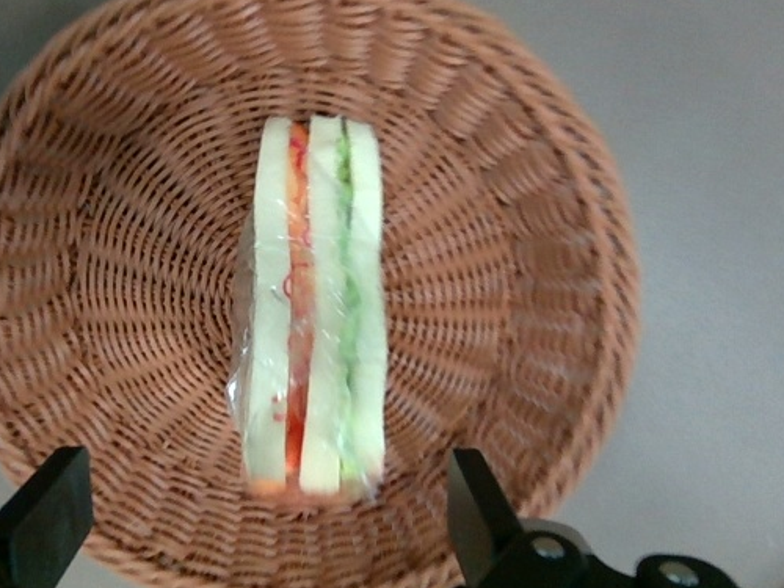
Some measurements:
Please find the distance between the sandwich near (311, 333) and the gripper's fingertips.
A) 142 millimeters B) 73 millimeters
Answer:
B)
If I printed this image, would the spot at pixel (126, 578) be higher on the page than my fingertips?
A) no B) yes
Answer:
A)
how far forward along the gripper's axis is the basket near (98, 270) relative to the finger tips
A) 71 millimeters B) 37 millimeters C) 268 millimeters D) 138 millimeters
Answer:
D)
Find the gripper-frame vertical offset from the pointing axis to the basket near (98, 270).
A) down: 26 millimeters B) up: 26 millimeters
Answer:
B)
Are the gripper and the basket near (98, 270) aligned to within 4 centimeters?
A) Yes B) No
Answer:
B)
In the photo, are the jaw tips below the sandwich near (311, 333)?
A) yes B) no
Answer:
A)
